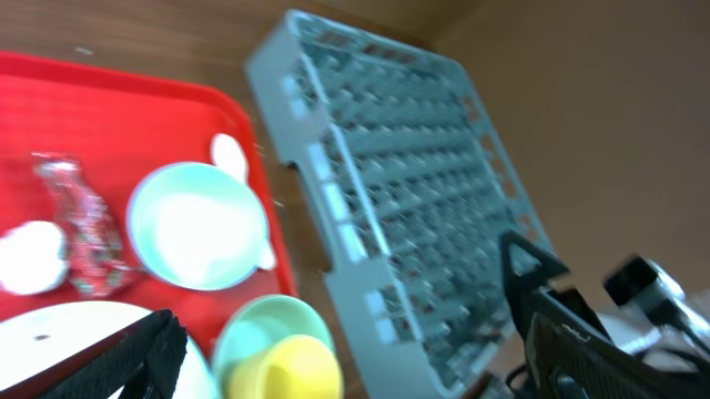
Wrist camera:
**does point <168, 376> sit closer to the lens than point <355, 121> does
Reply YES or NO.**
YES.

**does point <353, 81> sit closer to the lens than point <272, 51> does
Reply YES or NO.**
NO.

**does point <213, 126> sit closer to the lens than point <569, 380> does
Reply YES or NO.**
NO.

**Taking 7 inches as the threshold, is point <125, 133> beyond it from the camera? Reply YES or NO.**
YES.

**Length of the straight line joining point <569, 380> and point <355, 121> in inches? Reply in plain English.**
It comes to 20.0 inches.

